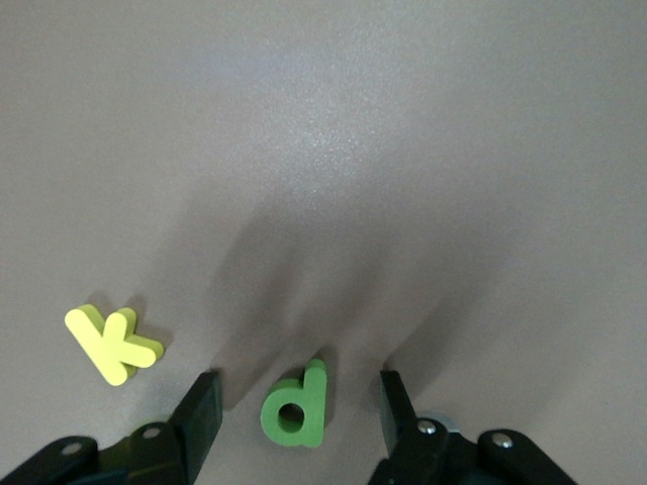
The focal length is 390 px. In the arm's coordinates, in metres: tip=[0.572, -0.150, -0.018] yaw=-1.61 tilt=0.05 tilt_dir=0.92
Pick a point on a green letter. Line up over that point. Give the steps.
Green letter: at (295, 409)
Spot straight below the gripper: (299, 386)
Error right in the picture ≈ -0.001 m
Error up in the picture ≈ -0.005 m
Picture right, in the arm's axes = (cos(yaw), sin(yaw)) = (cos(-1.61), sin(-1.61)) = (-0.039, -0.999)
Picture up, in the arm's axes = (-sin(yaw), cos(yaw)) = (0.999, -0.039)
Move = error right × picture right + error up × picture up = -0.001 × (-0.039, -0.999) + (-0.005) × (0.999, -0.039) = (-0.005, 0.001) m
Goal = tip + move = (0.572, -0.150) + (-0.005, 0.001) = (0.567, -0.149) m
Distance to move = √((-0.005)² + 0.001²) = 0.005 m
Lined up before the move (within 0.02 m)? 0.005 < 0.02, so yes
